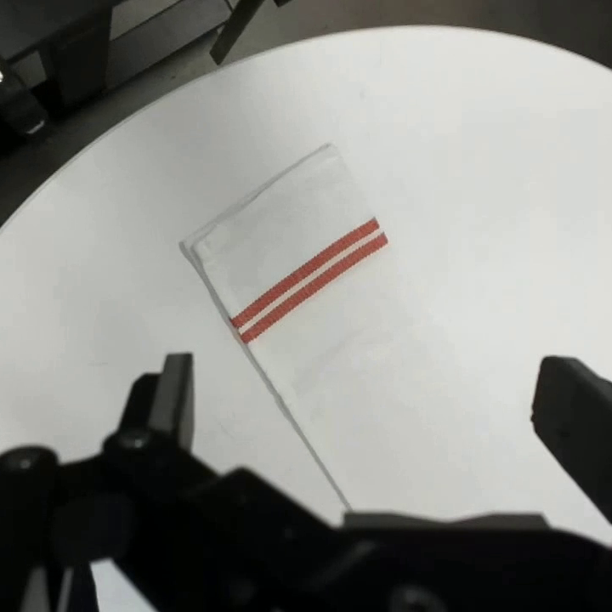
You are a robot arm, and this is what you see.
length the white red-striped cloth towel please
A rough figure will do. 254 millimeters
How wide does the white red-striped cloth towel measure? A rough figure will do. 137 millimeters
